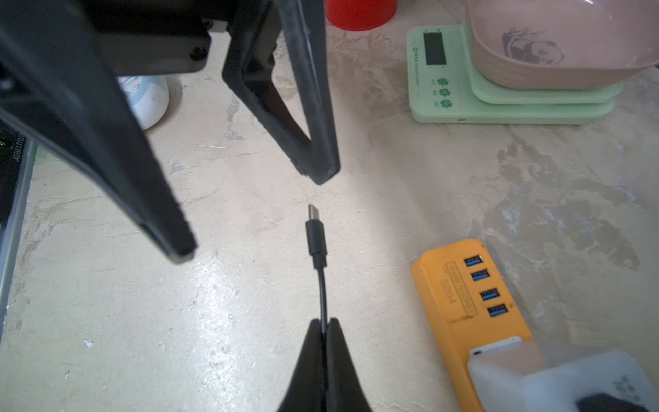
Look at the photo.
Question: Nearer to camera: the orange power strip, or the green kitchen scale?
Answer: Looking at the orange power strip and the green kitchen scale, the camera sits closer to the orange power strip.

